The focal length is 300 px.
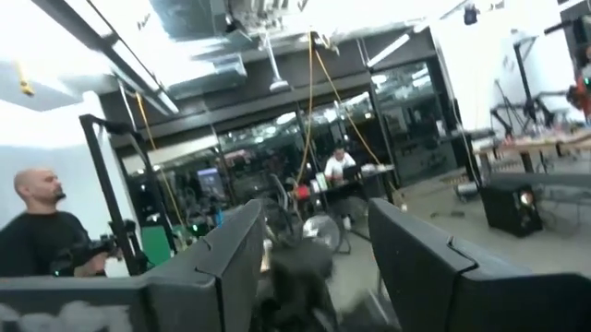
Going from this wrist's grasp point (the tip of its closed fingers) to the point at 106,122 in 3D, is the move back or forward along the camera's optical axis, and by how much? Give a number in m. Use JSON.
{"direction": "forward", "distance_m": 1.577}

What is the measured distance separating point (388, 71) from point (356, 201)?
229.7 centimetres

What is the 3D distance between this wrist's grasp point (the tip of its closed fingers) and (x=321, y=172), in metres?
4.617

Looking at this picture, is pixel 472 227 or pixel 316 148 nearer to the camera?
pixel 472 227

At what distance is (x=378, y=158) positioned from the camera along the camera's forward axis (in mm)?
5084

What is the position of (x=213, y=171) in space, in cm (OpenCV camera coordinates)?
(-82.9, 7.8, 311.6)

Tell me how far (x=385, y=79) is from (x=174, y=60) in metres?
3.377

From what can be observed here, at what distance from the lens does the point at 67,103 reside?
3954 millimetres

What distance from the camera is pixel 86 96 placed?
4.362 m

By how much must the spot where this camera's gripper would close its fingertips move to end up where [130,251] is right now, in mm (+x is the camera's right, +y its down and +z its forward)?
(-820, 418, 1371)

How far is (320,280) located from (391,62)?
5.363 metres

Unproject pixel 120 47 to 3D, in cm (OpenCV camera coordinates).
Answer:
(-111.6, -74.8, 191.9)

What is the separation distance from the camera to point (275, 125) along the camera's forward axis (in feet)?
16.238

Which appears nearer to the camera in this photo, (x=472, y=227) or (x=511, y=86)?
(x=472, y=227)

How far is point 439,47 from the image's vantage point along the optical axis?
4861mm

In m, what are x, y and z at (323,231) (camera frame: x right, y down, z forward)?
(0.361, 0.830, 3.646)

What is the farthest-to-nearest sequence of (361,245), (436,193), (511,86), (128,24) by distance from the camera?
(436,193)
(511,86)
(361,245)
(128,24)

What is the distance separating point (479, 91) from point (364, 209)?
2.527 m

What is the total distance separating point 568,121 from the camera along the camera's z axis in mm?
3024

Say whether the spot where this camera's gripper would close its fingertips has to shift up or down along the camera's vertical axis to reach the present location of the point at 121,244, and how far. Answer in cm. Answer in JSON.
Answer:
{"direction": "down", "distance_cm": 38.3}

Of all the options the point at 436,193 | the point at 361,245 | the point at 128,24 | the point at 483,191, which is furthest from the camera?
the point at 436,193

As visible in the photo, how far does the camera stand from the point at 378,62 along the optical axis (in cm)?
506.1

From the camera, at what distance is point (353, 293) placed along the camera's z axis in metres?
2.757

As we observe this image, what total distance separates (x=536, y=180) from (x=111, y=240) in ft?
11.553

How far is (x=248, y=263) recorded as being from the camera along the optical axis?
81mm

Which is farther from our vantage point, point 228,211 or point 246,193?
point 246,193

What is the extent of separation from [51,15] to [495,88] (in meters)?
5.172
